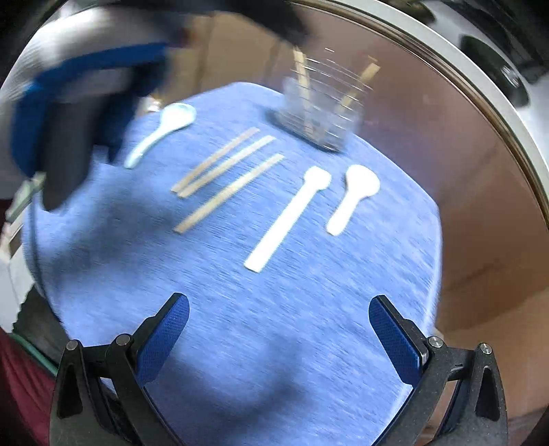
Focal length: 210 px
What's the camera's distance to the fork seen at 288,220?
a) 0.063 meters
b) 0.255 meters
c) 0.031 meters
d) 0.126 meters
b
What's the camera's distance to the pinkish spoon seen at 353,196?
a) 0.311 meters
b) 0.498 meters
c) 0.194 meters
a
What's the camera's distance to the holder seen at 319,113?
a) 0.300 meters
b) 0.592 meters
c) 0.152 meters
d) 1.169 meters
a
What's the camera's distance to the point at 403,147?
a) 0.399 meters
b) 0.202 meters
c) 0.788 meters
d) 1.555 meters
a
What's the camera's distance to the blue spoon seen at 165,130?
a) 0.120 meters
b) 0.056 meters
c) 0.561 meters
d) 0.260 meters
d
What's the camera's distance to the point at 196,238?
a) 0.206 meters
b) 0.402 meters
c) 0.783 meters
a
